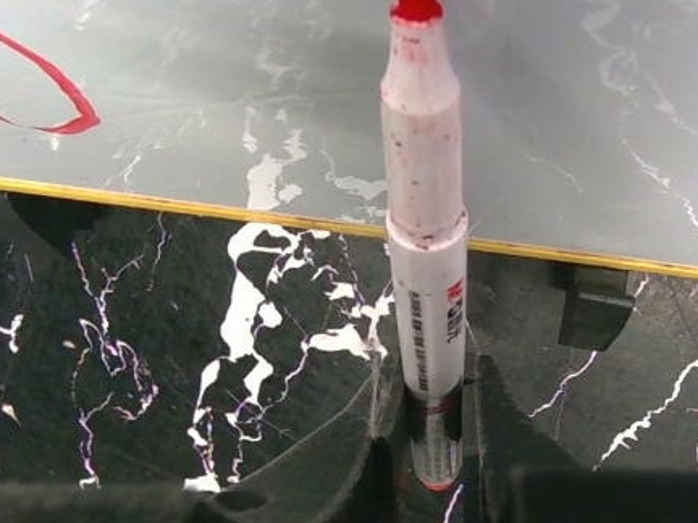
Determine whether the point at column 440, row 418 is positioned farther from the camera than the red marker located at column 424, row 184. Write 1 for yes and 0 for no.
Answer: 1
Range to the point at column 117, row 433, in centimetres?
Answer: approximately 25.9 cm
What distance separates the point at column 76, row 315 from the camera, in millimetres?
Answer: approximately 242 mm
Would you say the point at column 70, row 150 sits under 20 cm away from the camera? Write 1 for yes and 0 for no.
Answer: 1
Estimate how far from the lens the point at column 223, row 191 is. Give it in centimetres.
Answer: approximately 15.0 cm
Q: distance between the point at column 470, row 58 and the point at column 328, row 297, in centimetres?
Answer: approximately 13.7 cm
